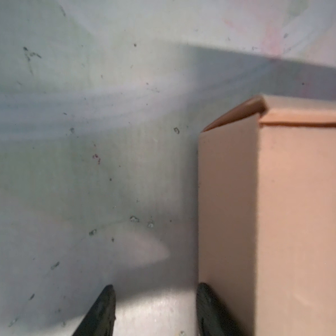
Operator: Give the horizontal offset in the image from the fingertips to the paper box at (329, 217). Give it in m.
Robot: Best guess: 0.065 m right.
